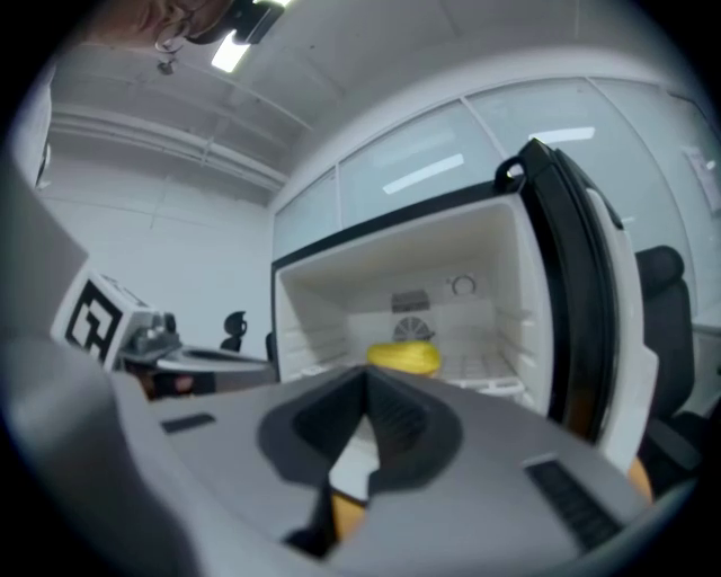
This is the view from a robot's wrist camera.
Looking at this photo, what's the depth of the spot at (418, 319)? 34.6 cm
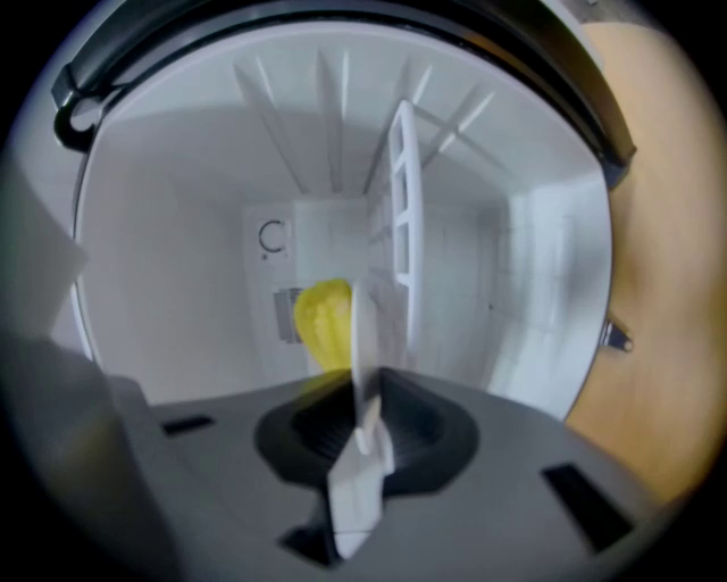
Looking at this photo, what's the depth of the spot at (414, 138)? 7.4 cm
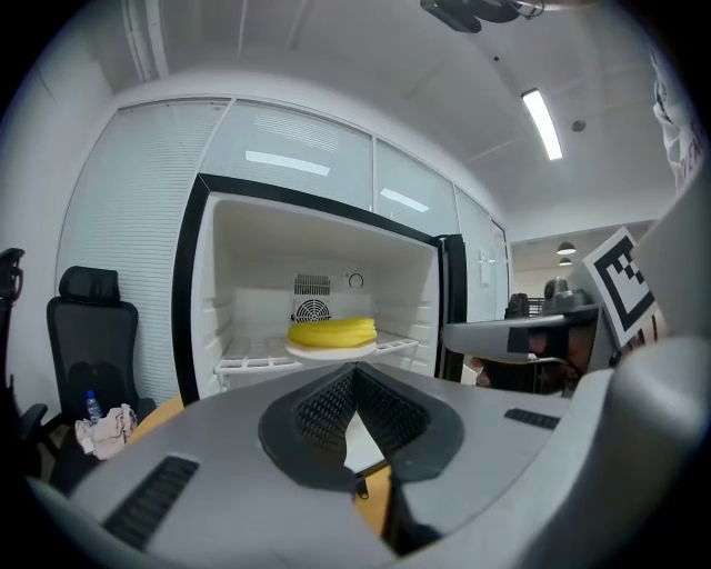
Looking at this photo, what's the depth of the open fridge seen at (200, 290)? 12.4 cm
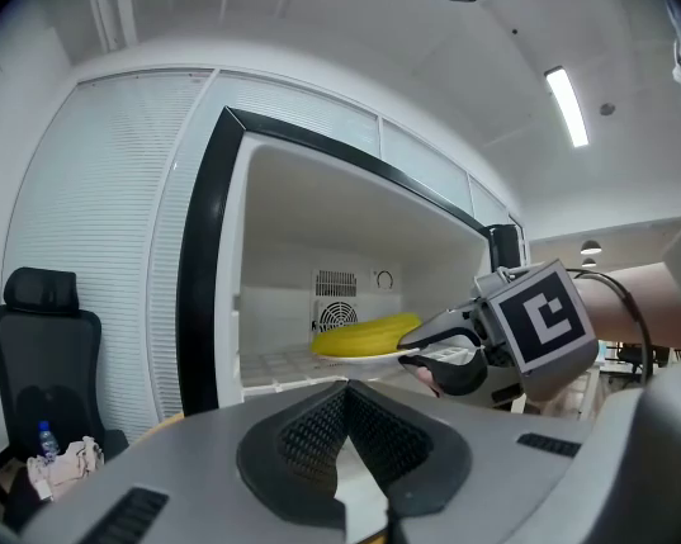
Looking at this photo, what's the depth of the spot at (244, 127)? 10.7 cm
